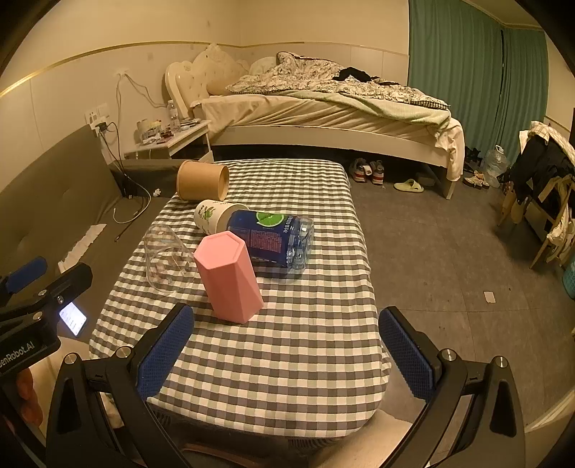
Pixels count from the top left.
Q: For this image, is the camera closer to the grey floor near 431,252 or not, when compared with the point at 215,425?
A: no
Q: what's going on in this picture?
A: a robot gripper is held over a checkered table with a few containers on it, in a bedroom with an unmade bed and green curtains.
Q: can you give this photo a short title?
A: gripper at a checkered bedroom table
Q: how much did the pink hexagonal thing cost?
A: the photo can't tell me what it cost.
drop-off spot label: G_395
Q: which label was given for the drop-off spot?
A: the drop-off spot's label is G_395.
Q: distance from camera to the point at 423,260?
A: 0.958 meters
